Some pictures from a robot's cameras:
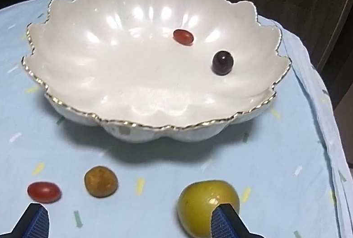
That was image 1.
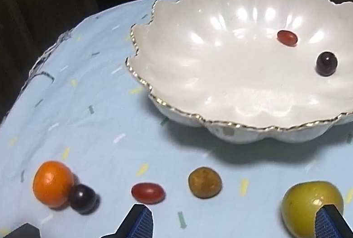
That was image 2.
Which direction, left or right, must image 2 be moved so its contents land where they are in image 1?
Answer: left
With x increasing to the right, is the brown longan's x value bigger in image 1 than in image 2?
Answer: no
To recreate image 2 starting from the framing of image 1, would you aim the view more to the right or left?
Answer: left
